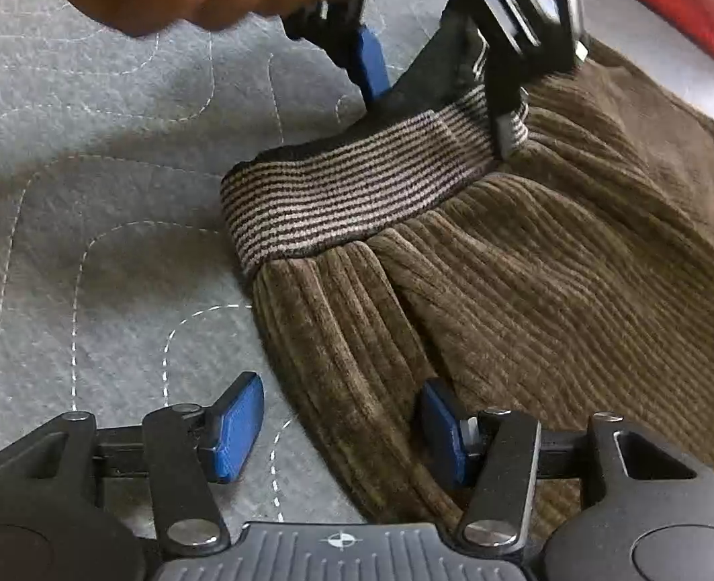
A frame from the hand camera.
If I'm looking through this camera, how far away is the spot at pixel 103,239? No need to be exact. 19 cm
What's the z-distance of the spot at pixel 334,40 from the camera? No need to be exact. 23 cm
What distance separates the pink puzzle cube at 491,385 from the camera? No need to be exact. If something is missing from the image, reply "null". null
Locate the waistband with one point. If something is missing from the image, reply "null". 348,202
